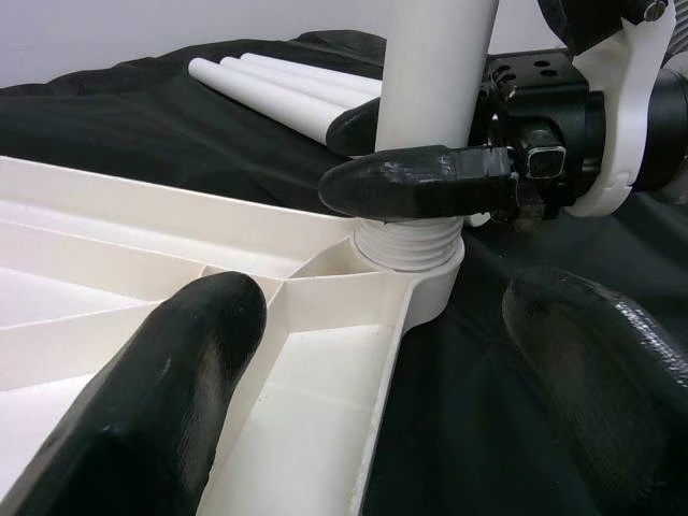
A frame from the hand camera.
How much more remote from the camera is the spot at x=324, y=474 than the spot at x=619, y=479, in millimetres?
78
Judging from the image, how far is the spot at x=324, y=474 from the spot at x=484, y=137, in millimetres?
144
Could you estimate how far the spot at x=297, y=46 is from the camera, in millimetres?
611
Report the depth value at the spot at x=484, y=137. Answer in millimetres.
183
